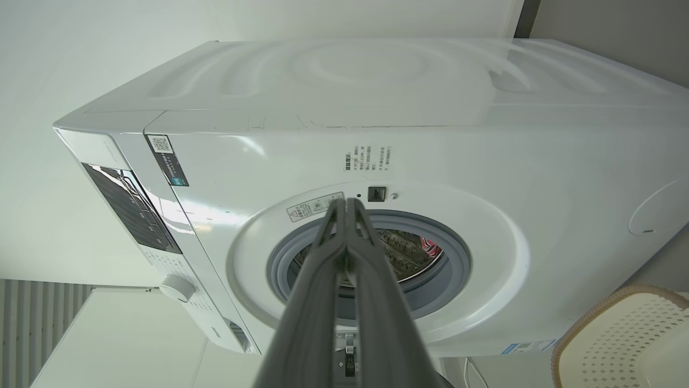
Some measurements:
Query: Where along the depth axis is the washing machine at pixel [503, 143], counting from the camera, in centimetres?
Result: Looks like 27.3 cm.
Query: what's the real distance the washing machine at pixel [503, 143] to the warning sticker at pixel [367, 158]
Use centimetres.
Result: roughly 14.2 cm
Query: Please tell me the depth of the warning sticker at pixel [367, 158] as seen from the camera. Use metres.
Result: Around 0.281 m.
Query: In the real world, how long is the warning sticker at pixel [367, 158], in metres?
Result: It's about 0.051 m long.
